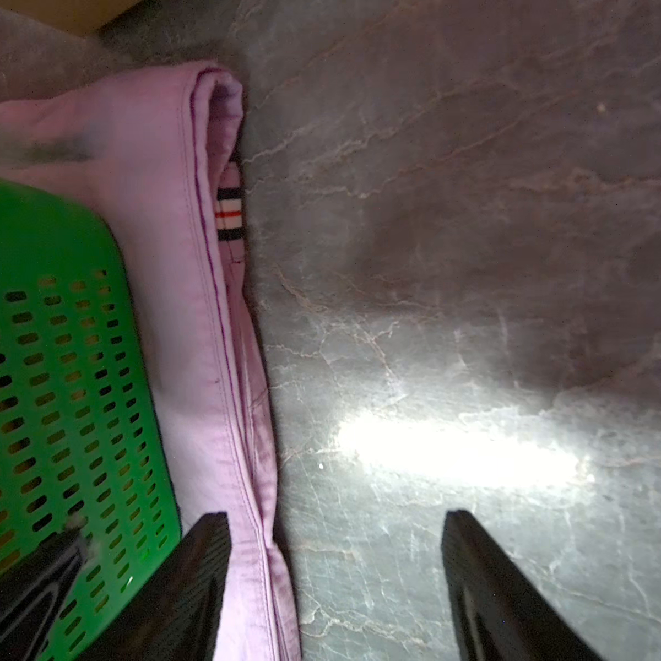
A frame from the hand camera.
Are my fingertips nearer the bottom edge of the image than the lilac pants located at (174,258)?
Yes.
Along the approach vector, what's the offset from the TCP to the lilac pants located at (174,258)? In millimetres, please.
~83 millimetres.
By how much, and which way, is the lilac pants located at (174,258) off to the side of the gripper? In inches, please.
Left: 2.5 inches.
